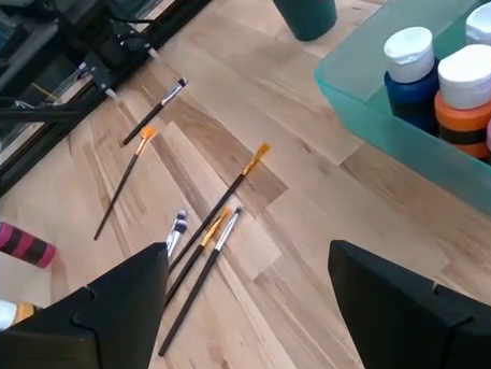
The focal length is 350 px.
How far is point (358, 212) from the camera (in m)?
0.28
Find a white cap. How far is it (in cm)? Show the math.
Location: (409, 53)
Opposite edges: (406, 28), (411, 82)
Apparent size = sqrt((411 - 406)^2 + (82 - 28)^2) = 54 px
Actual size: about 3.3 cm
Distance = focal length * actual size / apparent size = 350 * 3.3 / 54 = 21.4 cm
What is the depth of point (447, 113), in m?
0.20
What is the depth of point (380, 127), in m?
0.26
